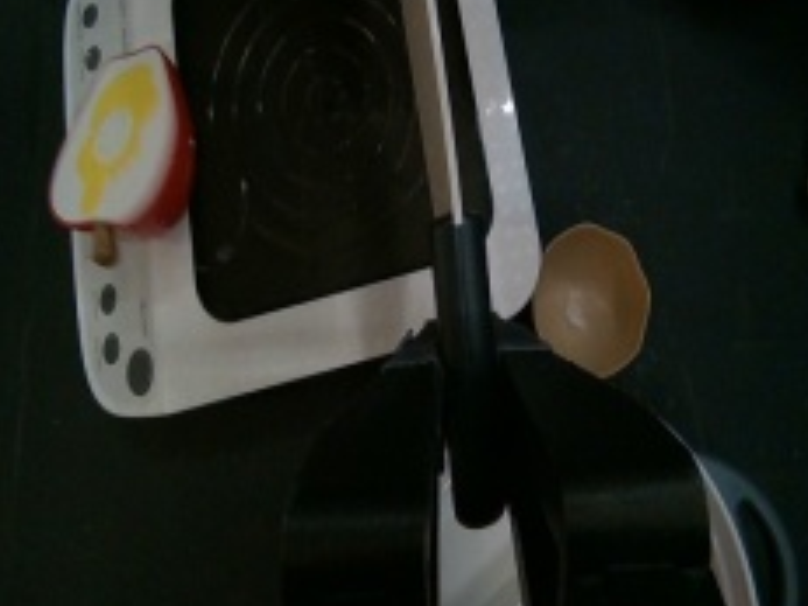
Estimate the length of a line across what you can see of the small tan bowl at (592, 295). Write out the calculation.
Physical size ≈ 4.2 cm
Edge pixels: (536, 286), (648, 312)
Apparent size = √((648 - 536)² + (312 - 286)²) = 115 px
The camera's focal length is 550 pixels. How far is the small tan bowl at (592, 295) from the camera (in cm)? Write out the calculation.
Depth = focal length × physical size / apparent size = 550 × 4.2 / 115 = 20.1 cm
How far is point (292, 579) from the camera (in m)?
0.071
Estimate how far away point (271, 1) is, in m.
0.220
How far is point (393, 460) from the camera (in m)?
0.077
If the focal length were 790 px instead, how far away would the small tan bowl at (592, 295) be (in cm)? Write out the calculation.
Depth = focal length × physical size / apparent size = 790 × 4.2 / 115 = 28.9 cm
